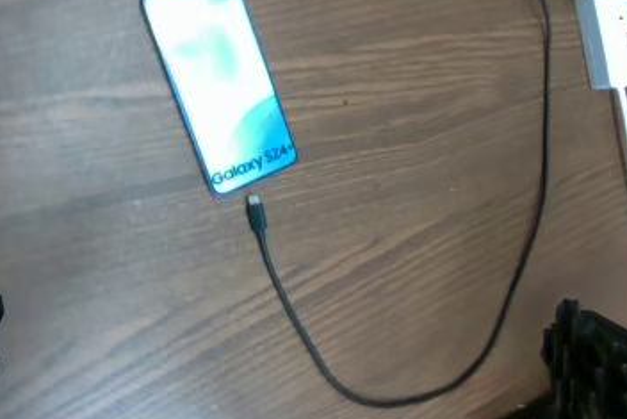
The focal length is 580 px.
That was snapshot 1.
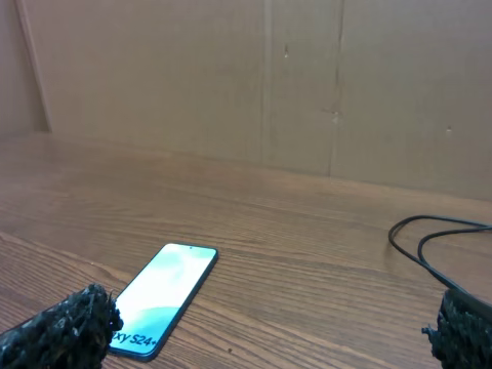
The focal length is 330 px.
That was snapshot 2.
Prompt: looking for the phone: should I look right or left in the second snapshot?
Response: Left.

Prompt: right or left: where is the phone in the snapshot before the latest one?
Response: Left.

